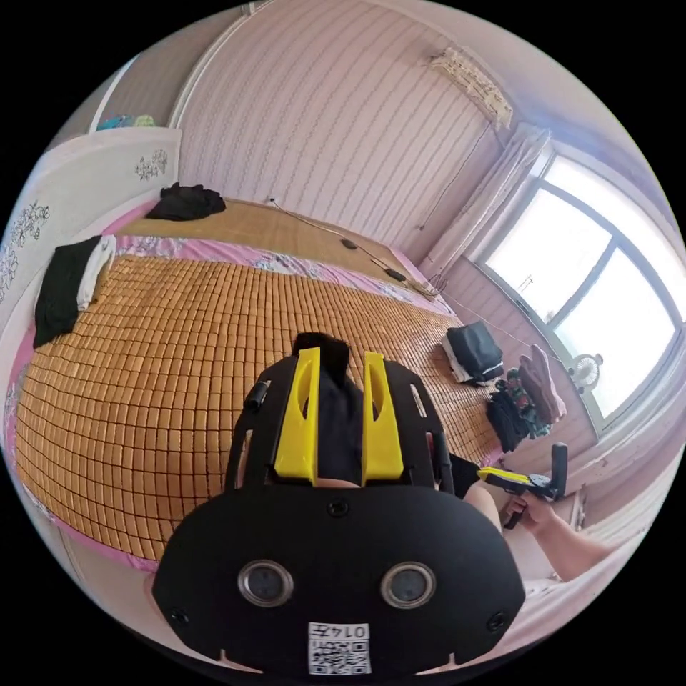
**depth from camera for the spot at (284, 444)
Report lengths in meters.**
0.068 m

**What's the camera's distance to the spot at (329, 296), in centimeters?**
75.9 cm

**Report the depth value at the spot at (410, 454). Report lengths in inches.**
2.6 in

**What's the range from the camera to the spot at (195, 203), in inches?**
30.5 in

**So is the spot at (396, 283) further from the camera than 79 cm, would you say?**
yes

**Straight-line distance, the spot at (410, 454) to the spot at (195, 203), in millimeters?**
1432 mm

